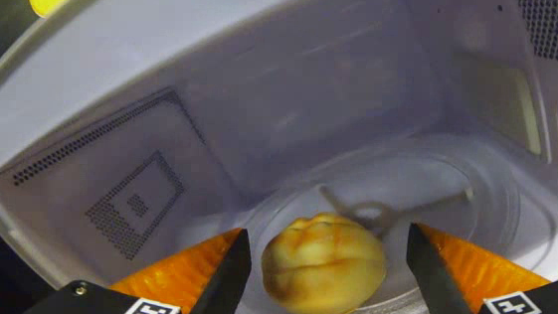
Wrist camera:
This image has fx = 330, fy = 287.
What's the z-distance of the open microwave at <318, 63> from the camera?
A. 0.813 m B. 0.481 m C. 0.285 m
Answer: C
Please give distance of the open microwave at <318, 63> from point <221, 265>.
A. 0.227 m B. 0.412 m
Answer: A
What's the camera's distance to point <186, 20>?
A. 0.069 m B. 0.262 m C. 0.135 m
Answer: A
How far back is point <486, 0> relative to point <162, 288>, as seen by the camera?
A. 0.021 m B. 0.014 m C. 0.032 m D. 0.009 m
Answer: C
